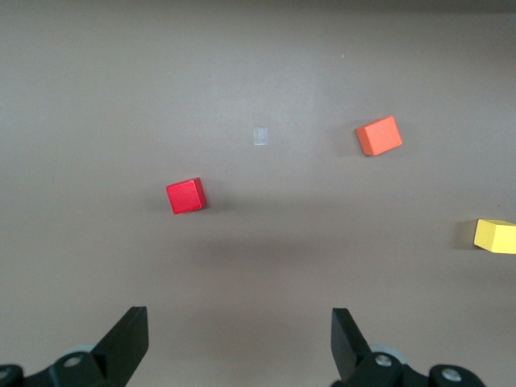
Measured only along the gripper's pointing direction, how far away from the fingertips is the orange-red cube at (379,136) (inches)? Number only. 13.9
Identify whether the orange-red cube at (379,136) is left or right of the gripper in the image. right
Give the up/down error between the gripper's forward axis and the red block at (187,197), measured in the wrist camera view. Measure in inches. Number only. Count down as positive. -1.2
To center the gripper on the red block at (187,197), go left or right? left
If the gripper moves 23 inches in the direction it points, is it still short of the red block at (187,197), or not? Nope
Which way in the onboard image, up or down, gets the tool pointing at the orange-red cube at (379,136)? up
